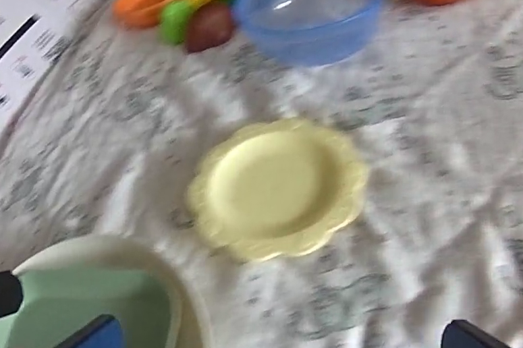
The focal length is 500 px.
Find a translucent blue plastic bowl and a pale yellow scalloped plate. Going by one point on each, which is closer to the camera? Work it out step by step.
Translucent blue plastic bowl: pixel (335, 2), depth ≈ 36.0 cm
Pale yellow scalloped plate: pixel (274, 191), depth ≈ 28.6 cm
Comparison: 28.6 < 36.0
Closer to the camera: pale yellow scalloped plate
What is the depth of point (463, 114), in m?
0.286
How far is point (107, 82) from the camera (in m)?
0.423
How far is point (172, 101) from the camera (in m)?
0.374
